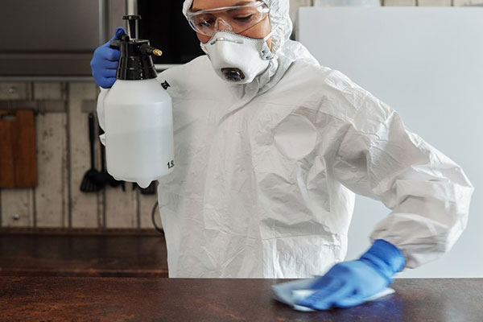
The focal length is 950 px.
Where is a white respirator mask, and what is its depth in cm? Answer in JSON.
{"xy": [237, 55], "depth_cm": 172.5}
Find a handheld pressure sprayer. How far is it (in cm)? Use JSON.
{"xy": [138, 115], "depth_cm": 167.7}
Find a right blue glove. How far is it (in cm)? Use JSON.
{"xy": [106, 62], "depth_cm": 184.2}
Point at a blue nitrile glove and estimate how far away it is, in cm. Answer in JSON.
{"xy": [356, 278], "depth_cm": 146.8}
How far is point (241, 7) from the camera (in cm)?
170.6
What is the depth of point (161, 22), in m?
2.684
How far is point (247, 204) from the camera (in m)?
1.846
